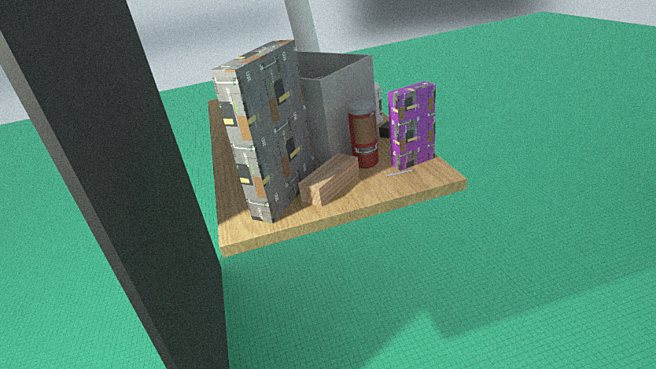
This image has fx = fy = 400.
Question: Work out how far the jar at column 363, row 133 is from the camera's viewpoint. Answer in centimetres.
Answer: 88.9

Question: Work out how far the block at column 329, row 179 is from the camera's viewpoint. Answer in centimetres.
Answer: 83.2

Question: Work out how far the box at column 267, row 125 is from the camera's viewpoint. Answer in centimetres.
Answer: 74.0

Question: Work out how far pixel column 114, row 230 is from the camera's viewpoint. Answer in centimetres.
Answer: 70.9

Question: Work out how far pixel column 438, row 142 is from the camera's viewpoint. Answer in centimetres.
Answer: 282.0

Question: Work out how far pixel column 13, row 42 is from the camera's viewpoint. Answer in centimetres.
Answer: 52.8

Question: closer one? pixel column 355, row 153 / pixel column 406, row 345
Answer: pixel column 355, row 153

